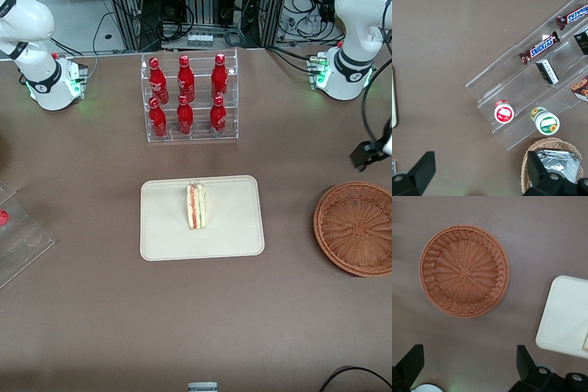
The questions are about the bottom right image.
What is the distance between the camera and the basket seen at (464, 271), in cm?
54.3 cm

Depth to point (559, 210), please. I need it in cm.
50.1 cm

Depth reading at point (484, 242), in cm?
50.5 cm

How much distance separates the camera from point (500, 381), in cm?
62.5 cm

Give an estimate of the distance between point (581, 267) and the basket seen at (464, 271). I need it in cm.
38.8 cm

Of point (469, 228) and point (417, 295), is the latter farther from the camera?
Yes

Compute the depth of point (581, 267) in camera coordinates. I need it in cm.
52.7 cm

